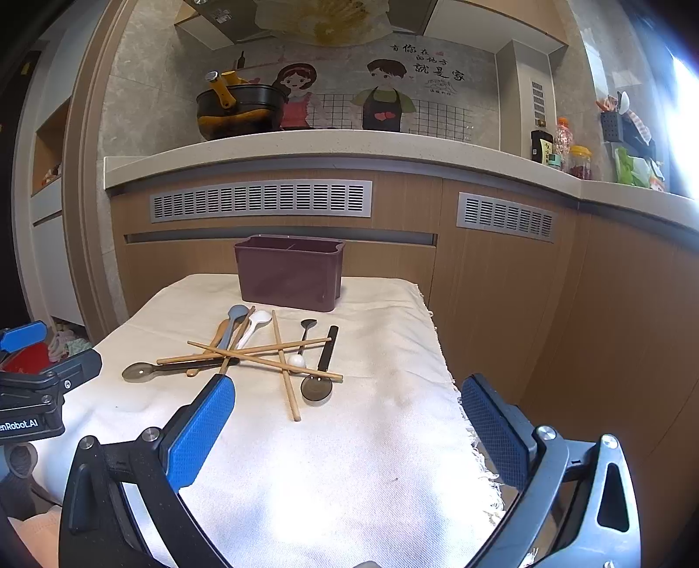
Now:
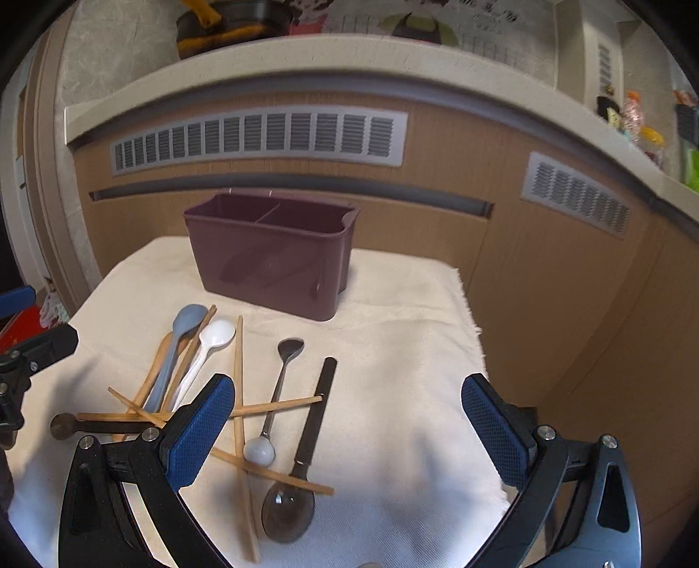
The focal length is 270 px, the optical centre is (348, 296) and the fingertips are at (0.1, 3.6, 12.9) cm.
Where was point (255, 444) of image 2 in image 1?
[294, 357]
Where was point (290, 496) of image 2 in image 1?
[317, 380]
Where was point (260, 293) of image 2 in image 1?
[283, 300]
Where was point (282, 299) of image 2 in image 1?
[299, 302]
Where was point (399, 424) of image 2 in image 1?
[379, 349]
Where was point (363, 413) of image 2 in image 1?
[356, 348]
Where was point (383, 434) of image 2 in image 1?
[369, 355]
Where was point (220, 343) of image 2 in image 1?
[264, 321]
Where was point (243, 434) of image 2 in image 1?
[285, 357]
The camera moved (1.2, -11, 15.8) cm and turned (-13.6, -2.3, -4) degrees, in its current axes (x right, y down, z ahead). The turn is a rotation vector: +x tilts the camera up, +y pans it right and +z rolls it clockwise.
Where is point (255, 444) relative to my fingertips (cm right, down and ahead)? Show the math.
Same point in image 1: (294, 357)
Lens distortion: too large to triangulate
Depth by eye ~ 16.4 cm
Right of the camera ~ -6.7 cm
Down from the camera ~ 10.6 cm
Offset = (right, down, depth) - fingertips = (-6.7, 10.6, 16.4) - (0.1, 3.6, 12.9) = (-6.8, 7.0, 3.5) cm
Is that point where the fingertips would close? no
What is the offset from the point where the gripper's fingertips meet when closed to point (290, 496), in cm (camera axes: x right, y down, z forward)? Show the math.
Same point in image 1: (317, 380)
Lens distortion: too large to triangulate
Depth by eye ~ 13.9 cm
Right of the camera ~ -3.8 cm
Down from the camera ~ 13.1 cm
Offset = (right, down, depth) - fingertips = (-3.8, 13.1, 13.9) - (0.1, 3.6, 12.9) = (-3.9, 9.5, 1.0) cm
Is that point where the fingertips would close? no
